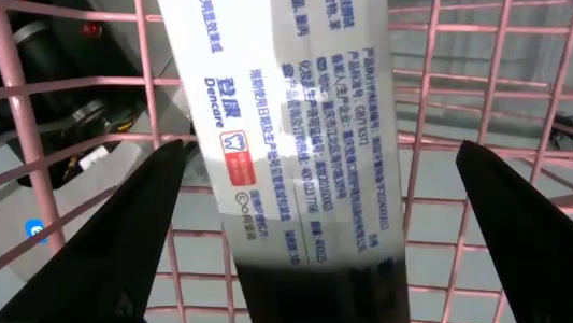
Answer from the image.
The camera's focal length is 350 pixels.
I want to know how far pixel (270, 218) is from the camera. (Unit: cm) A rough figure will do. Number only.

8

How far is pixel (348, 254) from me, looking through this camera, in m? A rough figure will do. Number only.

0.08

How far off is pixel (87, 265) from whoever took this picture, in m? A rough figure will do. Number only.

0.07

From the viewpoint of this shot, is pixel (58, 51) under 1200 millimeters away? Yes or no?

yes

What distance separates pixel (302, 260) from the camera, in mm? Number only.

79

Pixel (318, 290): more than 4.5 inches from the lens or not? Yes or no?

no

